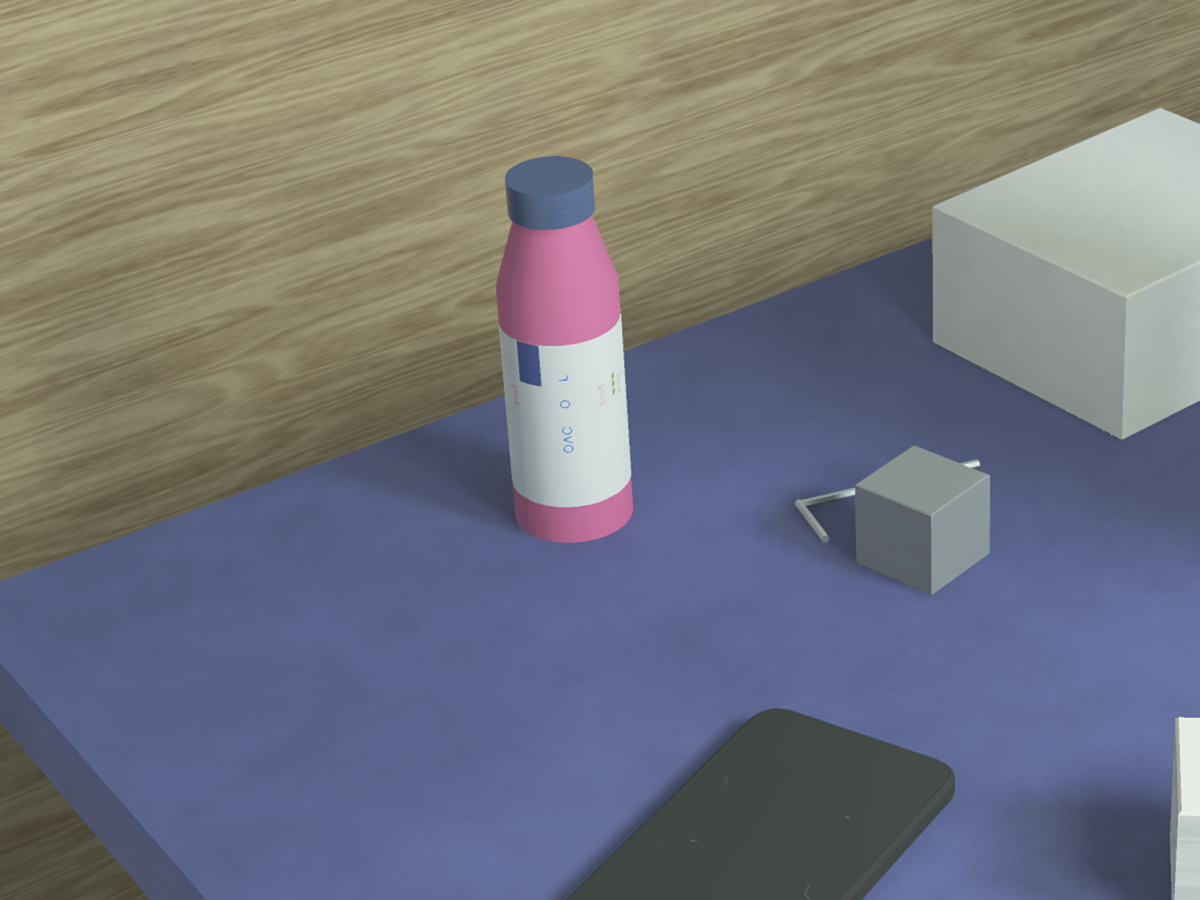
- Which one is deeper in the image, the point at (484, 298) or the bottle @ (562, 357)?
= point at (484, 298)
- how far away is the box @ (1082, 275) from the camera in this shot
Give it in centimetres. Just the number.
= 113
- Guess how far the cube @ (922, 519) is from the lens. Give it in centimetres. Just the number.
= 105
